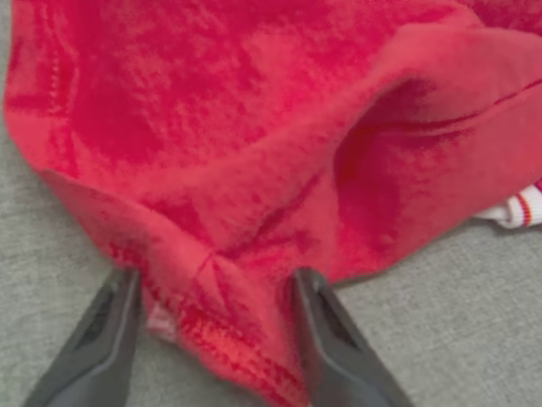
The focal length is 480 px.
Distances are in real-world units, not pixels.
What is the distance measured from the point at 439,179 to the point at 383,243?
2.3 cm

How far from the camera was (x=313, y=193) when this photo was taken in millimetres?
118

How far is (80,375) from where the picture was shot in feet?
0.237

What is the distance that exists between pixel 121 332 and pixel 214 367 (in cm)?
2.1

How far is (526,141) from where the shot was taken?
0.151 m

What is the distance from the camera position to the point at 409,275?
5.28 inches

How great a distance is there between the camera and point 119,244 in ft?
0.344

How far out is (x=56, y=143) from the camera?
0.125m

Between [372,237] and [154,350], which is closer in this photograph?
[154,350]

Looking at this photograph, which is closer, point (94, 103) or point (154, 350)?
point (154, 350)

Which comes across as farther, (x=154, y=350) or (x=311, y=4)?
(x=311, y=4)

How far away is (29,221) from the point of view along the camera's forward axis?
113 mm

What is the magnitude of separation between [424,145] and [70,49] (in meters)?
0.102

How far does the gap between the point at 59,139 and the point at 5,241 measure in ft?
0.106

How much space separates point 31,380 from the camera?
0.299 feet

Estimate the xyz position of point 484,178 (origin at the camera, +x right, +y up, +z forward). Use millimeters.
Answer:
(60, 7, 142)

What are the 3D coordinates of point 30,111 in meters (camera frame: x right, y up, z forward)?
(-0.066, 0.025, 0.129)

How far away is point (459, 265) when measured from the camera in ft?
0.463

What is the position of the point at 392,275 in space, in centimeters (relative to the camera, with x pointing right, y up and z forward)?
(3.3, -2.0, 13.3)

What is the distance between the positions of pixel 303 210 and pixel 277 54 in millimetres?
44

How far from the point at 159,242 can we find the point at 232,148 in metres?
0.034
